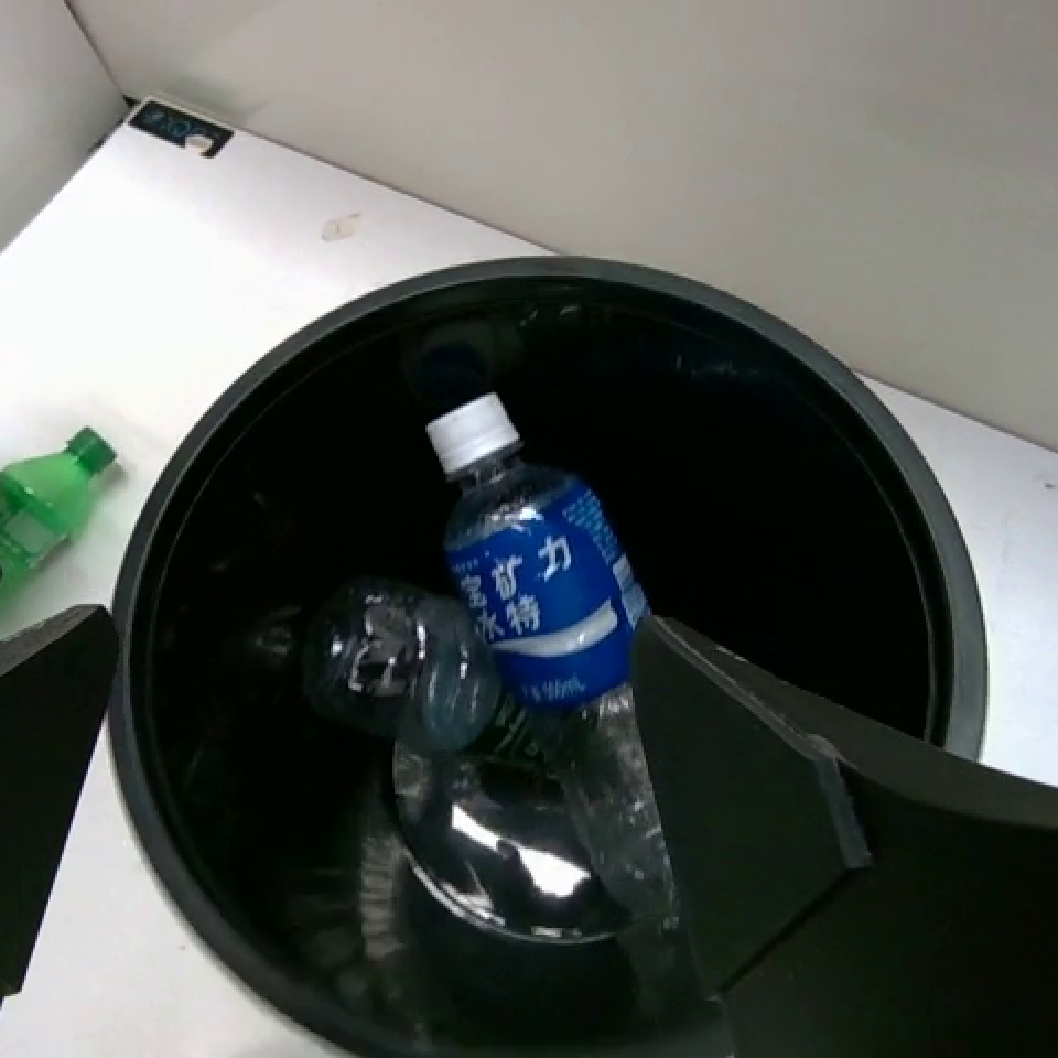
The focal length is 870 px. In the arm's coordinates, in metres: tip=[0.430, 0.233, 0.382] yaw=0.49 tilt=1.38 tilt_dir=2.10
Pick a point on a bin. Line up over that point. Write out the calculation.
Bin: at (785, 523)
Where the gripper would land: (529, 877)
Gap right in the image: about 0.110 m
Gap up in the image: about 0.091 m
Image right, in the arm's axes = (cos(yaw), sin(yaw)) = (cos(0.49), sin(0.49)) = (0.882, 0.471)
Image up, in the arm's axes = (-sin(yaw), cos(yaw)) = (-0.471, 0.882)
Move = gap right * image right + gap up * image up = 0.110 * (0.882, 0.471) + 0.091 * (-0.471, 0.882) = (0.054, 0.132) m
Goal = tip + move = (0.430, 0.233) + (0.054, 0.132) = (0.484, 0.365) m
Distance to move = sqrt(0.054^2 + 0.132^2) = 0.143 m
Lined up before the move (within 0.02 m)? 0.143 >= 0.02, so no
